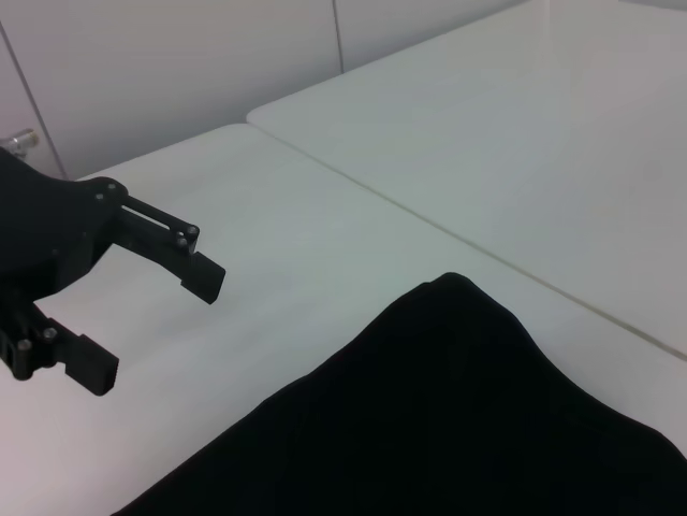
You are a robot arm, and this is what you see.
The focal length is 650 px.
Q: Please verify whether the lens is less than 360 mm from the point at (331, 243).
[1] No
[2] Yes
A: [1]
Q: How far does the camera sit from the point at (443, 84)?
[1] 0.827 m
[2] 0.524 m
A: [1]
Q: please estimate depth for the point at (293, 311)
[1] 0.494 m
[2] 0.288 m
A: [1]
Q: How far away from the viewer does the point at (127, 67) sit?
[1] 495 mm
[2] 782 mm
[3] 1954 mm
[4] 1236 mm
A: [2]
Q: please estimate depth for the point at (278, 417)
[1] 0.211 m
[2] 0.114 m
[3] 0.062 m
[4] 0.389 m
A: [4]
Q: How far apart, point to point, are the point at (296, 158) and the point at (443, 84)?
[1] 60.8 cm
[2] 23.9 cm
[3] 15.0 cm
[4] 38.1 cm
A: [2]
